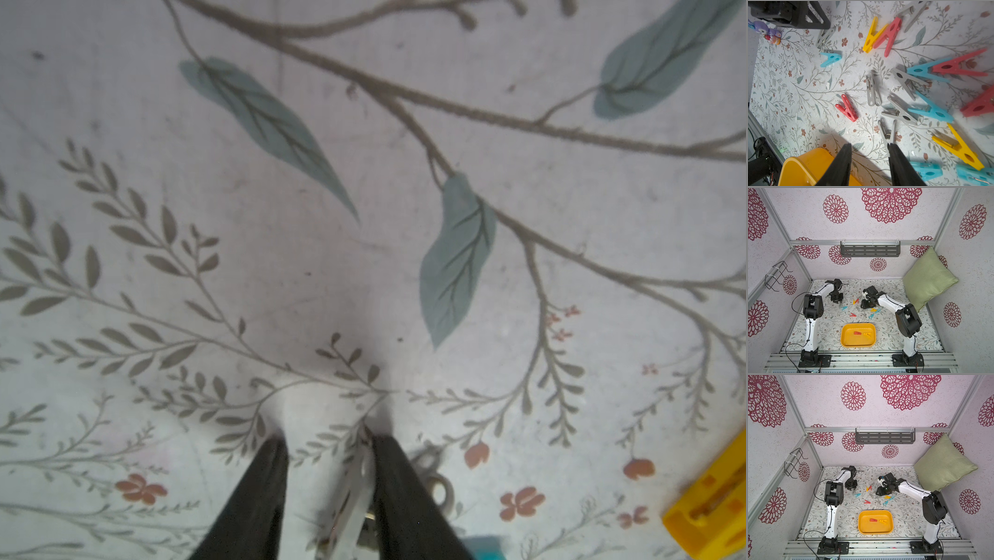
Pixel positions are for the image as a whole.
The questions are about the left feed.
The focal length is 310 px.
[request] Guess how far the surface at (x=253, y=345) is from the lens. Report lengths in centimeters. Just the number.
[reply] 7.9
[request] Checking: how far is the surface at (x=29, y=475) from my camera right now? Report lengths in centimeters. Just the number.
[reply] 8.6
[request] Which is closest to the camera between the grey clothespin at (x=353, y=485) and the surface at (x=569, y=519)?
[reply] grey clothespin at (x=353, y=485)
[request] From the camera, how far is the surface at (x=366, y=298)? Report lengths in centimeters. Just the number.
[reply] 7.9
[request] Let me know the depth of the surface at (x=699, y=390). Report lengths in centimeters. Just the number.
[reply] 10.7
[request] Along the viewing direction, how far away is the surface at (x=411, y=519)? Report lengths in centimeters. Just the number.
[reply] 6.3
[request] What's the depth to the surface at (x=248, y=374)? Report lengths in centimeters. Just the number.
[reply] 8.2
